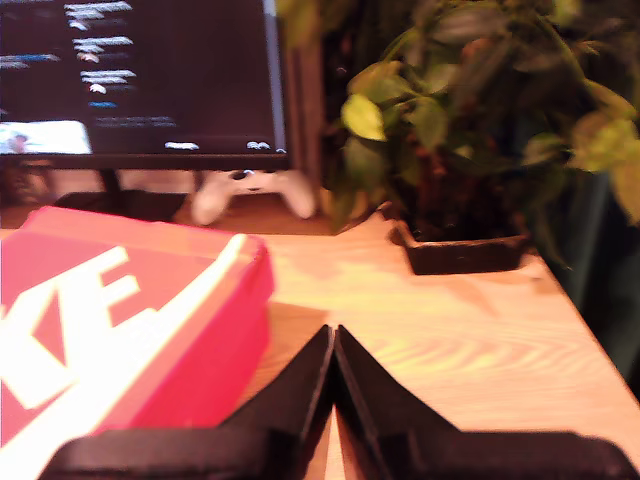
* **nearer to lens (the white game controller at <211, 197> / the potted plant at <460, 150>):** The potted plant
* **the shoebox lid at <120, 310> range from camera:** 29.6 cm
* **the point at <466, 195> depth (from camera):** 51.3 cm
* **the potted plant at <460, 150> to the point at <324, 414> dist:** 37.1 cm
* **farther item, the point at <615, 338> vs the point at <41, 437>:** The point at <615, 338>
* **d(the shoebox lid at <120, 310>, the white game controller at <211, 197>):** 31.5 cm
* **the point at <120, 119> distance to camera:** 46.3 cm
